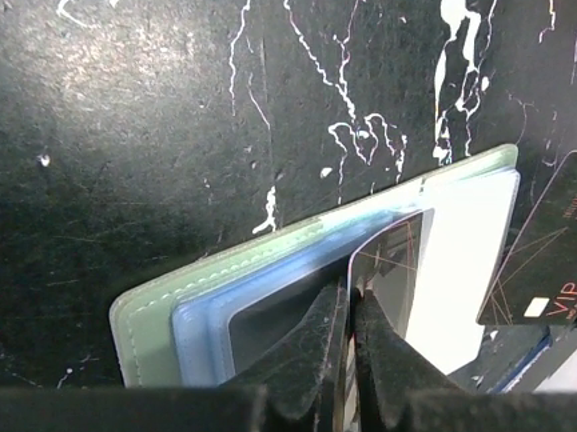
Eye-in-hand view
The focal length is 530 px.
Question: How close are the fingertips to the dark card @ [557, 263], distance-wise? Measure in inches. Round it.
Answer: Around 4 inches

